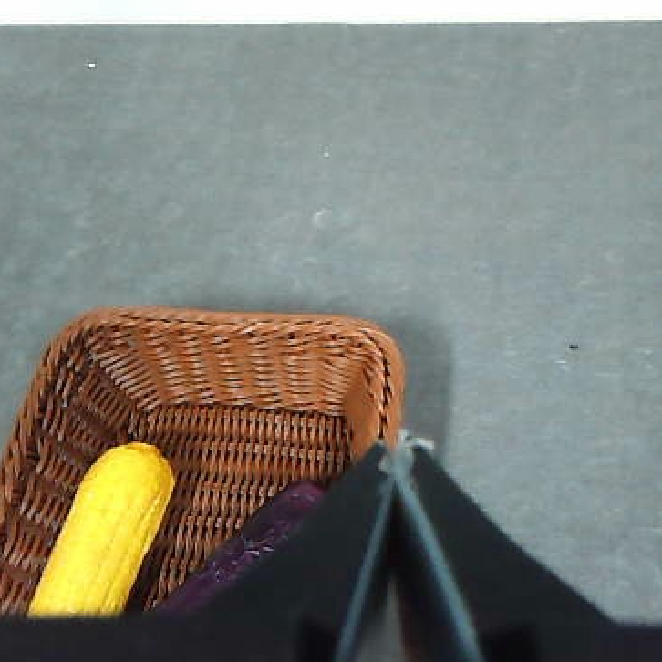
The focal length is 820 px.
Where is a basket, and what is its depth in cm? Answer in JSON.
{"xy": [254, 403], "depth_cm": 47.1}
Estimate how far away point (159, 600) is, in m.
0.416
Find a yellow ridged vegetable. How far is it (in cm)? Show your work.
Pixel: (124, 491)
Edges: (67, 520), (144, 553)
Size in pixels = sqrt((144 - 67)^2 + (553 - 520)^2) = 84 px
Physical size: about 4.2 cm
Distance from the camera = focal length * physical size / size in pixels = 820 * 4.2 / 84 = 41.0 cm
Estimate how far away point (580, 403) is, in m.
0.471
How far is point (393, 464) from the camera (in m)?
0.118
